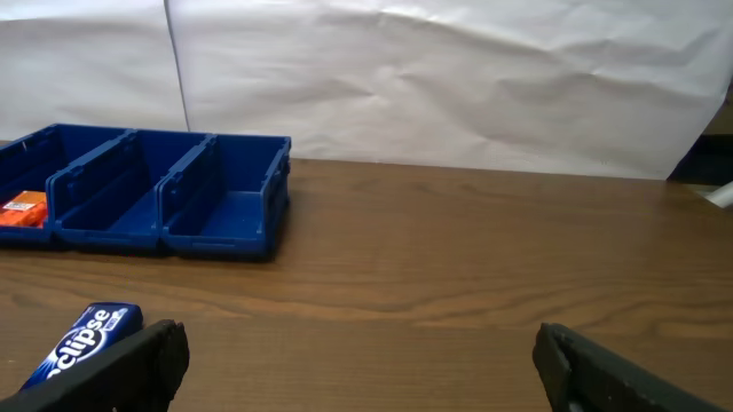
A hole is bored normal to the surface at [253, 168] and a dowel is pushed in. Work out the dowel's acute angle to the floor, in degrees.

1

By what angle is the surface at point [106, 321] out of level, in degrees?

3

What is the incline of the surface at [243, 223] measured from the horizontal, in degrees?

1

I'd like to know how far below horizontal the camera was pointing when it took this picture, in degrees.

30

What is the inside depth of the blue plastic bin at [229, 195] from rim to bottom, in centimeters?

8

